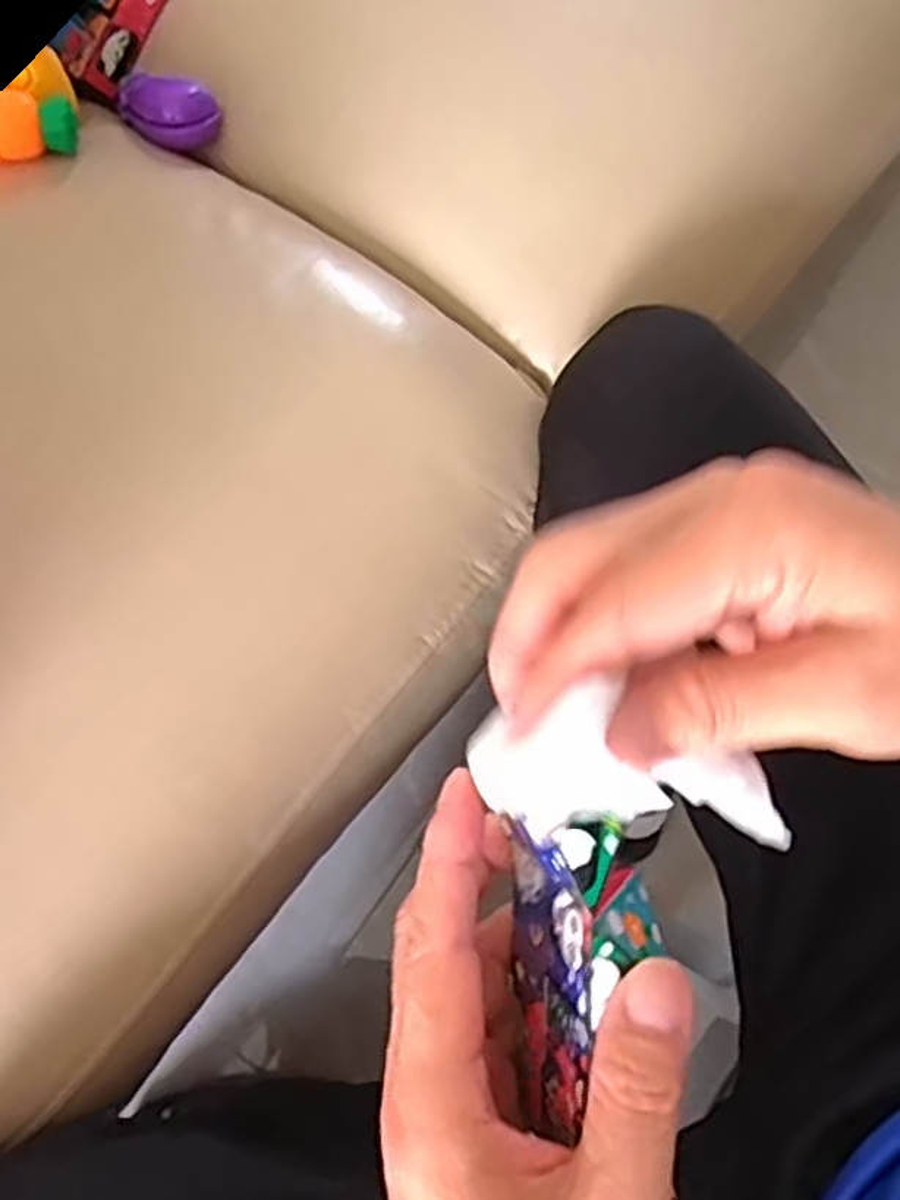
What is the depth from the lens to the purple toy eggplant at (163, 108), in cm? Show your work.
Edge pixels: (117, 111), (222, 111)
True span parallel to the image plane: about 6.0 cm
Span in the image = 222 - 117 = 105 px
Focal length: about 940 px
Depth = focal length * true span / span in the image = 940 * 6.0 / 105 = 53.7 cm
